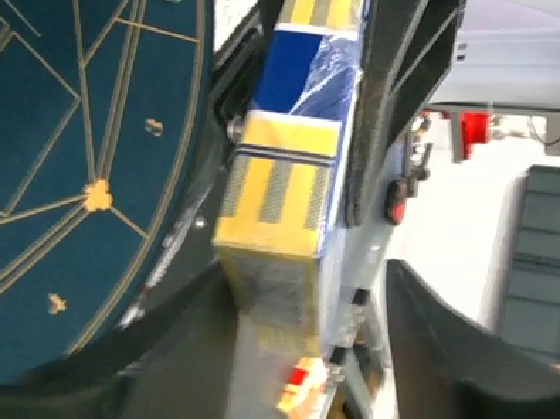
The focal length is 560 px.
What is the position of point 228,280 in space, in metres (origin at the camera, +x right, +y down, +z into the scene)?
(-0.011, 0.016, 0.125)

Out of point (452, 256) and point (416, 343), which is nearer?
point (416, 343)

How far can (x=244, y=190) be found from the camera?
11.2cm

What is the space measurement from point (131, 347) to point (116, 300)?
14.28 inches

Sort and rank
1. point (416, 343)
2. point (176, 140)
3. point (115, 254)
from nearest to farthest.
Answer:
point (416, 343)
point (115, 254)
point (176, 140)

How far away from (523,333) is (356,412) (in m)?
1.489

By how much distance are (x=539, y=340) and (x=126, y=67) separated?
2.208m

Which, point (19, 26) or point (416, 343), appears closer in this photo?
point (416, 343)

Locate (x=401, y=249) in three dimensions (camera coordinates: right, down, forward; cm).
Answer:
(60.2, 19.9, 270.1)

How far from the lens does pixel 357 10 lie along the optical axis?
13.6cm

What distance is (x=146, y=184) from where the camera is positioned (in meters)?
0.445

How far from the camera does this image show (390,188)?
998mm

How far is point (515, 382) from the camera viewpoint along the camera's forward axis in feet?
0.217

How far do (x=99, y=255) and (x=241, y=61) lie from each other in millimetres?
234

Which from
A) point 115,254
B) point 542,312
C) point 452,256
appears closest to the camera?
point 115,254

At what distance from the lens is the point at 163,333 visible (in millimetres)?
95

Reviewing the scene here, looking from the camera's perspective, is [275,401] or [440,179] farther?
[440,179]

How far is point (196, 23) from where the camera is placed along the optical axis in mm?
468

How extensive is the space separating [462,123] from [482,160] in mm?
1559

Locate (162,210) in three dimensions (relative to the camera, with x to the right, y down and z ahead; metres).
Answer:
(-0.095, 0.000, 0.465)

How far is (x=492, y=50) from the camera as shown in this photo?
44.2 cm

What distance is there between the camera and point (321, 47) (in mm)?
130

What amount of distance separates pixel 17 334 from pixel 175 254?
152 mm
